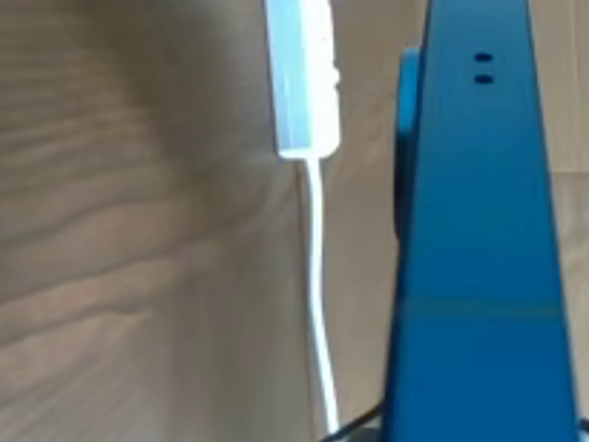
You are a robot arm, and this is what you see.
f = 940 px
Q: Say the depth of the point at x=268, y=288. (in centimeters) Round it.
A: 56 centimeters
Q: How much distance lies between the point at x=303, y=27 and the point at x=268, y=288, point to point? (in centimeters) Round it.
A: 16 centimeters
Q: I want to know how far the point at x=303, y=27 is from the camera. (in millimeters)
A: 557 millimeters
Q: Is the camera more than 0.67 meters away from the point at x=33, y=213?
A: no
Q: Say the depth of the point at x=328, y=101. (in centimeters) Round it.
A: 59 centimeters
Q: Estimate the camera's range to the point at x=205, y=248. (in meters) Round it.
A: 0.48 meters
